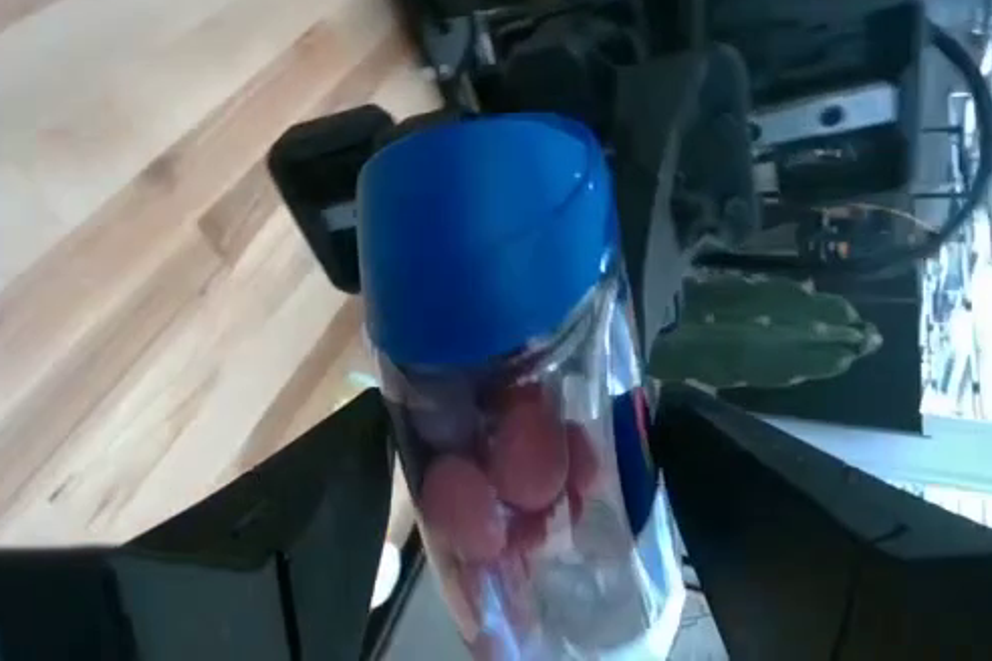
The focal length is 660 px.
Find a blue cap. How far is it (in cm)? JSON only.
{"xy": [484, 194], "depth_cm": 8.8}
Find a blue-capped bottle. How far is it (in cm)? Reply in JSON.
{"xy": [492, 275], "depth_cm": 8.6}
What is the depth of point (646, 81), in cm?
15.5
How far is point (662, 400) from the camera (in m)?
0.102
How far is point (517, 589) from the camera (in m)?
0.092
